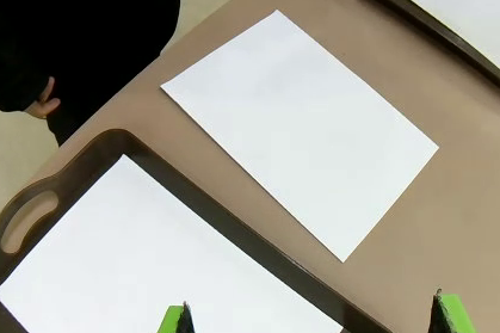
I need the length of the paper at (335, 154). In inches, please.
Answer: Roughly 11.4 in at its longest.
